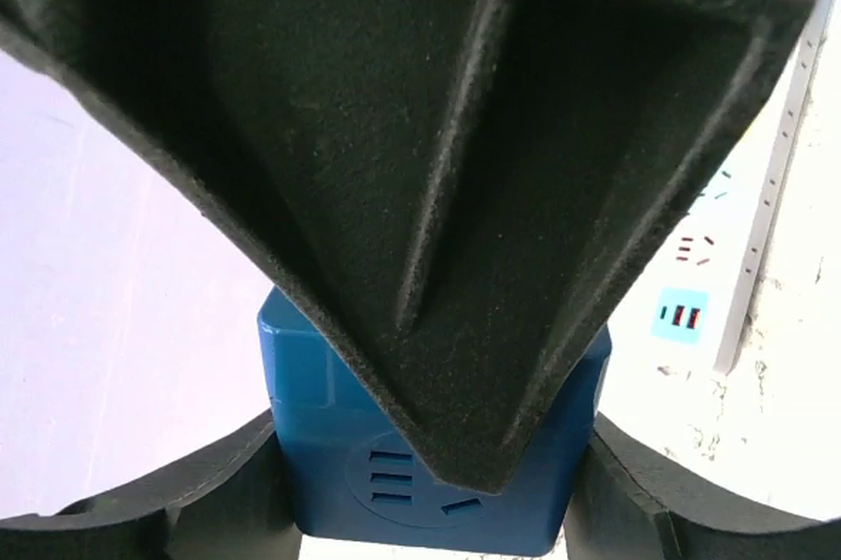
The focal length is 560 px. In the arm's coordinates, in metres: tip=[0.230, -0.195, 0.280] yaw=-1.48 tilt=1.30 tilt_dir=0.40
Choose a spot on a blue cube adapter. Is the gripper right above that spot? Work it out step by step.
Blue cube adapter: at (362, 488)
Going straight down, the gripper lands at: (793, 451)
Error right in the image ≈ 0.018 m, ignoring height (the point only appears left of the landing spot because of the viewpoint)
Error up in the image ≈ -0.023 m
Image right, in the arm's axes = (cos(yaw), sin(yaw)) = (cos(-1.48), sin(-1.48)) = (0.091, -0.996)
Image up, in the arm's axes = (-sin(yaw), cos(yaw)) = (0.996, 0.091)
Move = error right × image right + error up × image up = 0.018 × (0.091, -0.996) + (-0.023) × (0.996, 0.091) = (-0.021, -0.020) m
Target = tip + move = (0.230, -0.195) + (-0.021, -0.020) = (0.209, -0.215) m
Distance to move = √((-0.021)² + (-0.020)²) = 0.029 m
Lined up (within 0.02 m)? 0.029 ≥ 0.02, so no
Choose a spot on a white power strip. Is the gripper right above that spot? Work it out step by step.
White power strip: at (682, 314)
Going straight down, the gripper lands at: (793, 451)
Error right in the image ≈ -0.039 m
Error up in the image ≈ 0.085 m
Image right, in the arm's axes = (cos(yaw), sin(yaw)) = (cos(-1.48), sin(-1.48)) = (0.091, -0.996)
Image up, in the arm's axes = (-sin(yaw), cos(yaw)) = (0.996, 0.091)
Move = error right × image right + error up × image up = -0.039 × (0.091, -0.996) + 0.085 × (0.996, 0.091) = (0.081, 0.047) m
Target = tip + move = (0.230, -0.195) + (0.081, 0.047) = (0.311, -0.148) m
Distance to move = √(0.081² + 0.047²) = 0.094 m
Lined up (within 0.02 m)? 0.094 ≥ 0.02, so no
